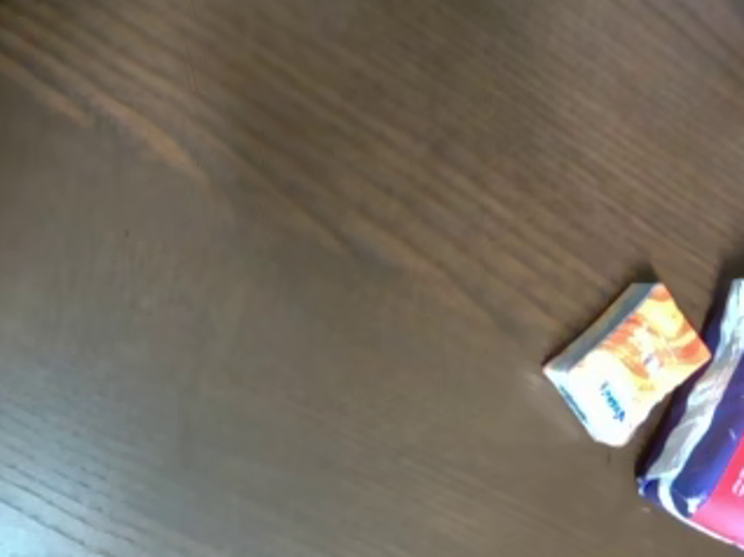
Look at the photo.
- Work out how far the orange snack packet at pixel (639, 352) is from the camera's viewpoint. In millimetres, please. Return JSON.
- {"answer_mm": 383}
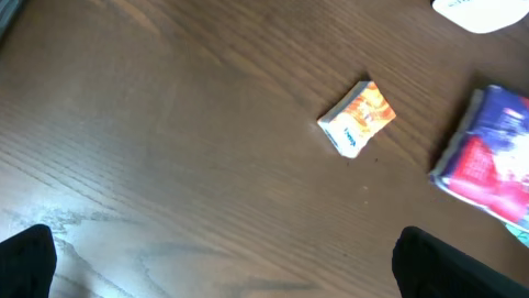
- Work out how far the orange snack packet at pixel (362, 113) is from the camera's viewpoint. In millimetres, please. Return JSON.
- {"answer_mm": 383}
